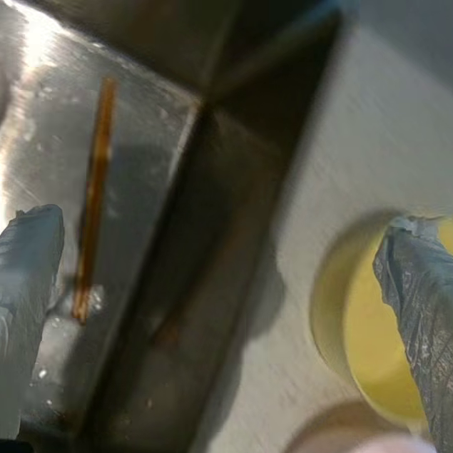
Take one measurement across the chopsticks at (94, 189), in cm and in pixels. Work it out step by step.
True size ≈ 24.7 cm
Opposite edges: (77, 321), (110, 78)
Apparent size = √((110 − 77)² + (321 − 78)²) = 245 px
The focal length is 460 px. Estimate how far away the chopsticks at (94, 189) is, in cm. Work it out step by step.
Depth = focal length × true size ÷ apparent size = 460 × 24.7 ÷ 245 = 46.4 cm
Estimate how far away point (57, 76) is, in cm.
44.9
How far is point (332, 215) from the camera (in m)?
0.303
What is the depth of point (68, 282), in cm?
45.0
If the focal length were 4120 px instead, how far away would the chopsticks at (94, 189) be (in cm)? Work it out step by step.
Depth = focal length × true size ÷ apparent size = 4120 × 24.7 ÷ 245 = 415.4 cm
